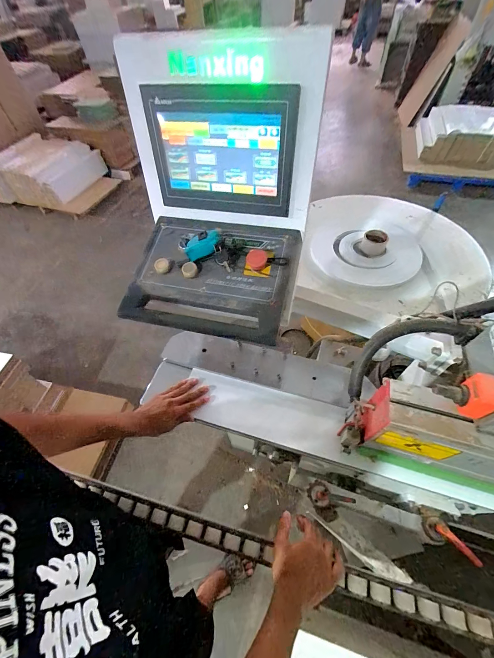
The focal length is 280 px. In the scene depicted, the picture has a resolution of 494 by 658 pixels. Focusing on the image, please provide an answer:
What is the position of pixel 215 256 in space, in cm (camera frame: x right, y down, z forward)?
(-6.2, -14.1, 53.6)

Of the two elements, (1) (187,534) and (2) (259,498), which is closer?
(1) (187,534)

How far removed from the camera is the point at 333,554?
0.546 meters

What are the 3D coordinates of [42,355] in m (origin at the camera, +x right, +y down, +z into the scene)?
(-1.508, 0.197, 2.033)

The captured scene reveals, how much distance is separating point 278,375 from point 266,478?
894 mm

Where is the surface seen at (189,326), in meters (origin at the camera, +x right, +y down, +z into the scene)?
(-0.109, -0.005, 0.517)

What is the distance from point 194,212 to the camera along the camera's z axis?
61.4 cm

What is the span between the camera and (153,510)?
59.6cm

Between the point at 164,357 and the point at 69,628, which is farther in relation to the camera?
the point at 164,357

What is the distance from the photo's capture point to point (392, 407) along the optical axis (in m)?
0.459

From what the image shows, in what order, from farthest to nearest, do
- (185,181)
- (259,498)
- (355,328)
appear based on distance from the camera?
1. (259,498)
2. (355,328)
3. (185,181)

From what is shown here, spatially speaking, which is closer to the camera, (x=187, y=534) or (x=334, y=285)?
(x=187, y=534)

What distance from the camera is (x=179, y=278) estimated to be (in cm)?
54.8

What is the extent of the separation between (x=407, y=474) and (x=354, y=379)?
0.233m

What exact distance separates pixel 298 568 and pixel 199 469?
1.038 metres

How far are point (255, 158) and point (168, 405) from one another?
56.5cm

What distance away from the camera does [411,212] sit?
3.812 ft

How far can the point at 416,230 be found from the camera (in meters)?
1.125

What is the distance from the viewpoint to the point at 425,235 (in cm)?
108.5

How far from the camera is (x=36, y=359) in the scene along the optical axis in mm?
1999

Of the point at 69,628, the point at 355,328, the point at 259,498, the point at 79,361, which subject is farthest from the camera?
the point at 79,361

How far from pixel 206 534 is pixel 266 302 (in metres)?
0.495

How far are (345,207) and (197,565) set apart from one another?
66.25 inches
